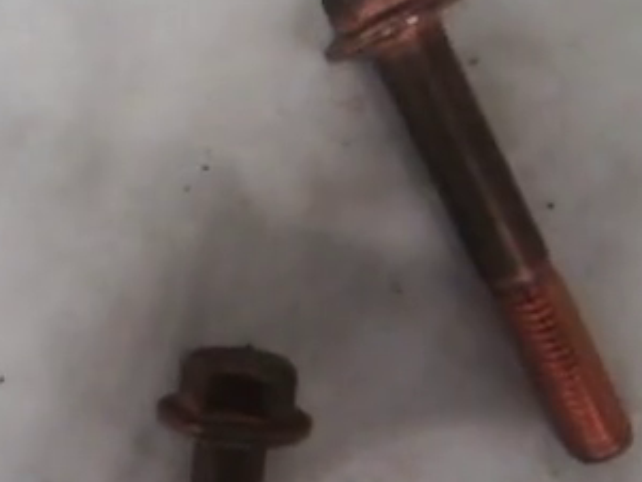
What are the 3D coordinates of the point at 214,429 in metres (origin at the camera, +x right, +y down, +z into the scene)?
(-0.014, 0.025, 0.140)

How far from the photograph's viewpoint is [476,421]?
163 millimetres

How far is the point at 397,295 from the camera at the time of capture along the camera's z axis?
0.526 feet

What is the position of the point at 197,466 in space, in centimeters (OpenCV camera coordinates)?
(-1.7, 3.2, 14.7)

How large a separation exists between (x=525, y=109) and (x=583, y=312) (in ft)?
0.105

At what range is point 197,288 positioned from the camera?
0.154 m

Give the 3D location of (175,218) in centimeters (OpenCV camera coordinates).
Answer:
(-2.1, -0.3, 15.4)

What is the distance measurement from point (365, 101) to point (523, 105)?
0.079ft

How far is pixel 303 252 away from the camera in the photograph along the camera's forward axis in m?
0.158

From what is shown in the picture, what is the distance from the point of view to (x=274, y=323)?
0.157 metres

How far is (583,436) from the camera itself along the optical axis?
0.517 feet

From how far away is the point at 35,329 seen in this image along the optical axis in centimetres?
15.0

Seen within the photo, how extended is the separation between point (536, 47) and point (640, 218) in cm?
3.0

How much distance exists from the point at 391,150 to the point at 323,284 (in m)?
0.023

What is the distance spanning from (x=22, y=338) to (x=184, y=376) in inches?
1.00

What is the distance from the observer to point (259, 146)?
0.157 m

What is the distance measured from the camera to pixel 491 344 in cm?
16.3

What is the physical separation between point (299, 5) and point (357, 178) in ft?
0.088
